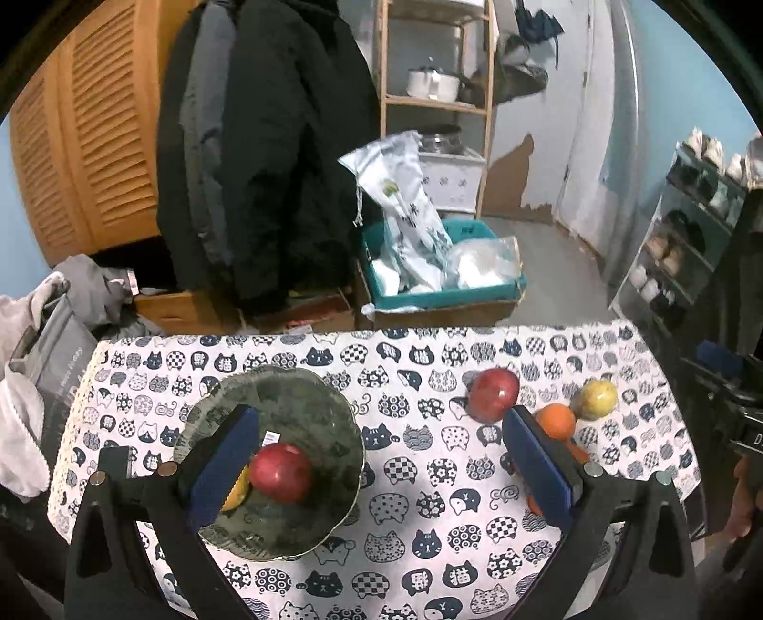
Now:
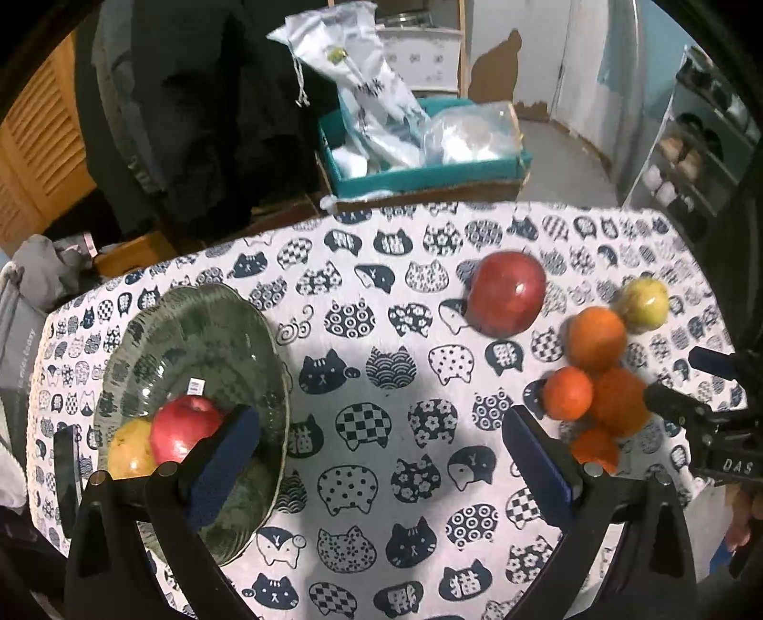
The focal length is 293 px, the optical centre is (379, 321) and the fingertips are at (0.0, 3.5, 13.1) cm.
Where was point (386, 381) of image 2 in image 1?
[415, 445]
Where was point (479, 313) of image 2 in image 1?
[474, 407]
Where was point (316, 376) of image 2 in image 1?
[371, 439]
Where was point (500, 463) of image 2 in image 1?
[482, 500]
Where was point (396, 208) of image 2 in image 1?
[425, 330]
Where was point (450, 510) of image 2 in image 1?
[450, 526]
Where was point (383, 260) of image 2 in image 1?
[414, 367]
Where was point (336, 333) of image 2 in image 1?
[385, 413]
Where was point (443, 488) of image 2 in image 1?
[446, 512]
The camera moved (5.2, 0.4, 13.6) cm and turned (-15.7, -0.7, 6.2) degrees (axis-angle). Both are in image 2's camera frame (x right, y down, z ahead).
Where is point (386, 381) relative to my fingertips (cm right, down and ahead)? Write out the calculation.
Match in image 1: (415, 445)
Lens distortion: too large to triangulate
Depth by eye: about 21.8 cm
Right of the camera = (x - centre x) * depth / focal length = (386 - 379) * 21.8 / 293 = 0.5 cm
Down from the camera = (y - centre y) * depth / focal length = (381 - 321) * 21.8 / 293 = 4.5 cm
From the fingertips = (right, down, depth) - fingertips = (0.5, 4.5, 21.8) - (0.0, 3.5, 13.1) = (0.5, 1.0, 8.7) cm
If I closed now, would that point be between the fingertips? no
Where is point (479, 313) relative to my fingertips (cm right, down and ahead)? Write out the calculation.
Match in image 1: (474, 407)
Lens distortion: small
Corrected for the turn = (474, 407) rotated by (15.7, 0.7, -6.2) degrees = (479, 314)
Disparity in y = 314 - 313 = 1 px, too small to triangulate
Depth by eye: about 22.0 cm
Right of the camera: about 7.8 cm
Down from the camera: about -0.7 cm
From the fingertips = (right, down, depth) - fingertips = (7.8, -0.7, 22.0) - (0.0, 3.5, 13.1) = (7.8, -4.2, 8.9) cm
If I closed now, would that point be between the fingertips? no
